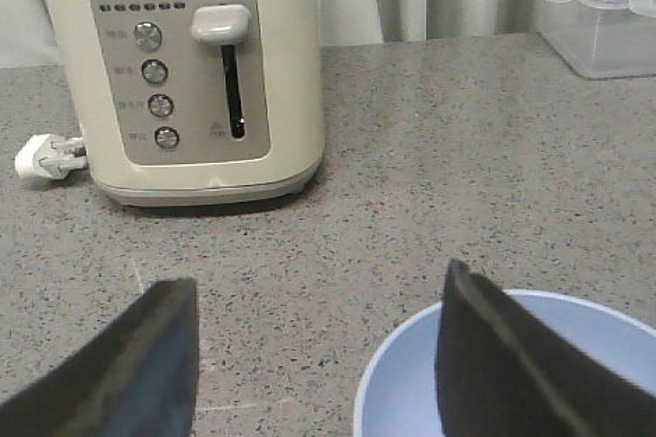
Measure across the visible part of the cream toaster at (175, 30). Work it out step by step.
Physical span ≈ 14.0 cm
Edge pixels: (56, 35), (318, 25)
Span in the image = √((318 − 56)² + (35 − 25)²) = 262 px
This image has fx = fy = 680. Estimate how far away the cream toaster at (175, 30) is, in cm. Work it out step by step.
Depth = focal length × physical span ÷ span in the image = 680 × 14.0 ÷ 262 = 36.3 cm
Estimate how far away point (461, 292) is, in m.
0.108
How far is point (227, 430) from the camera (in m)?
0.300
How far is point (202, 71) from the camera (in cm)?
36.5
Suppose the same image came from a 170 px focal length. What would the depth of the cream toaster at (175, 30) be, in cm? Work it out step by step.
Depth = focal length × physical span ÷ span in the image = 170 × 14.0 ÷ 262 = 9.1 cm
